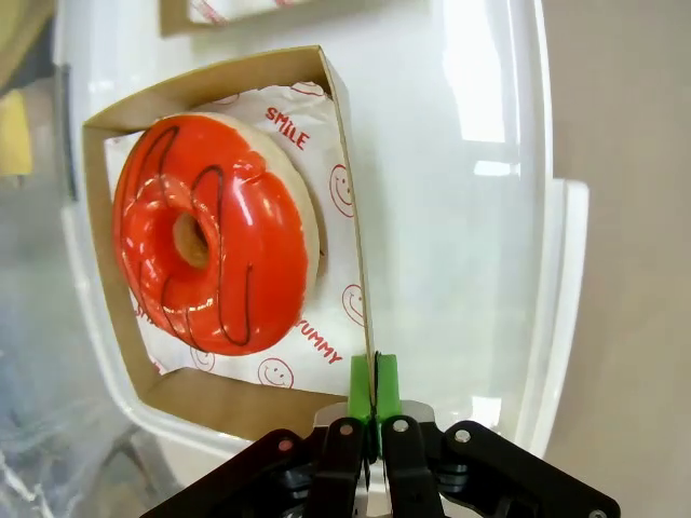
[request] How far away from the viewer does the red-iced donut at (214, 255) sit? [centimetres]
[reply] 12.7
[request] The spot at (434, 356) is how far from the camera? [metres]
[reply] 0.197
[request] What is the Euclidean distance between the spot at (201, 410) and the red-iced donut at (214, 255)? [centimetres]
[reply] 8.2
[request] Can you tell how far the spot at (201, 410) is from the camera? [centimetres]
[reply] 16.3
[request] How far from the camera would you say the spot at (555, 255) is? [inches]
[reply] 5.9
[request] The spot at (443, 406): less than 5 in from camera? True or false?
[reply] false
